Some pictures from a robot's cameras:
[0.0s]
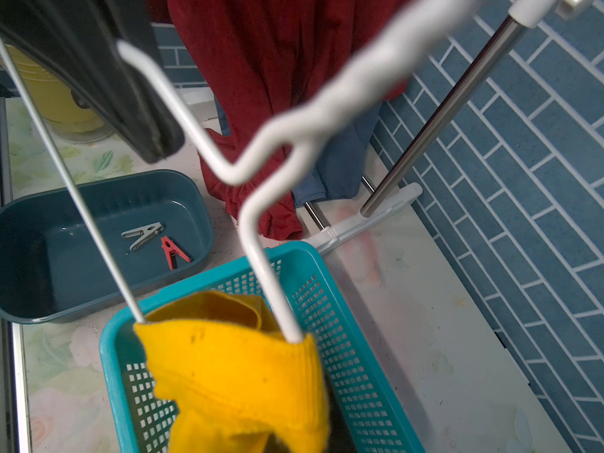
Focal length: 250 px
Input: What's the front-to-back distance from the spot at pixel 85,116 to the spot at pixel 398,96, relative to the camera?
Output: Around 172 mm deeper.
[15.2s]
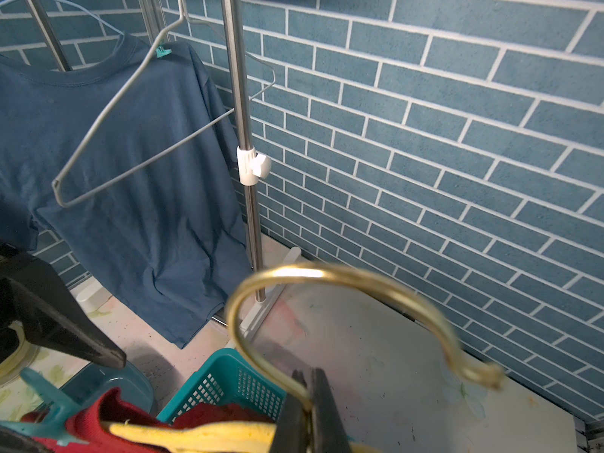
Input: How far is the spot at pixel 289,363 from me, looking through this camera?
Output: It's 554 mm away.
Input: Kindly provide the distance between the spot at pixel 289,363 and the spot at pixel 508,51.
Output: Around 613 mm, point to point.
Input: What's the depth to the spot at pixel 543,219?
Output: The camera is 397 mm from the spot at pixel 543,219.
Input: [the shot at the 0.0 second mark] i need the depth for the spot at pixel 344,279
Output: Roughly 471 mm from the viewpoint.
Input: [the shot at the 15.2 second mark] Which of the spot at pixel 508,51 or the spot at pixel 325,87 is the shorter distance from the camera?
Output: The spot at pixel 508,51 is nearer the lens.
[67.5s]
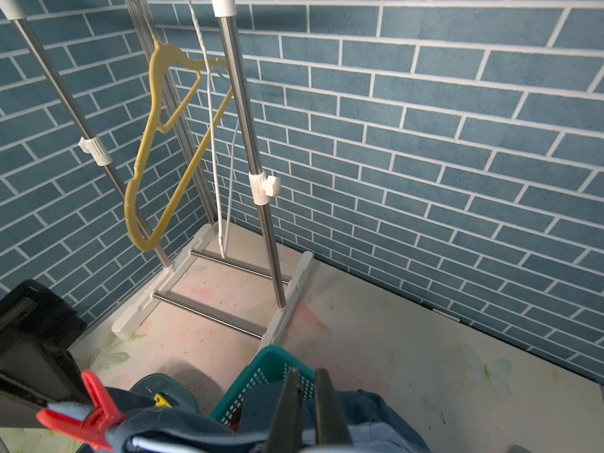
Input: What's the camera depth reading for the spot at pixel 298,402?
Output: Somewhere near 75 mm.
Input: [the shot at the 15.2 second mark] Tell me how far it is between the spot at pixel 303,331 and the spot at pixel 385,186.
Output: It's about 365 mm.
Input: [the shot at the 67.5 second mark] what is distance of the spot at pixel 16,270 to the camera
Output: 558 mm from the camera.
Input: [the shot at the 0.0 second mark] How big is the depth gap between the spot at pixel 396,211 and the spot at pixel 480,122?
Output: About 108 mm further away.
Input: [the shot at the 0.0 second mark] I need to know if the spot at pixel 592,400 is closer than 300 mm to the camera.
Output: No
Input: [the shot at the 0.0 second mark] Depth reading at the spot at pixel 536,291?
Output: It's roughly 443 mm from the lens.
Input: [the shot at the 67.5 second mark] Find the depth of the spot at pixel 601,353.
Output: I'd estimate 499 mm.
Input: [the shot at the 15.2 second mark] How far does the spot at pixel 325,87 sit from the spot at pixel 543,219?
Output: The distance is about 417 mm.
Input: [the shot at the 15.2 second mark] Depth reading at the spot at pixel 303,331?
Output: That's 610 mm.
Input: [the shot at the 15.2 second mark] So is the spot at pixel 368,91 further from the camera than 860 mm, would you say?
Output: No
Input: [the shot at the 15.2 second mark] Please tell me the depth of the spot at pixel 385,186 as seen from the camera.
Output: It's roughly 522 mm from the lens.
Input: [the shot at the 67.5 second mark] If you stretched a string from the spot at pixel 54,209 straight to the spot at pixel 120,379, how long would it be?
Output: The distance is about 395 mm.
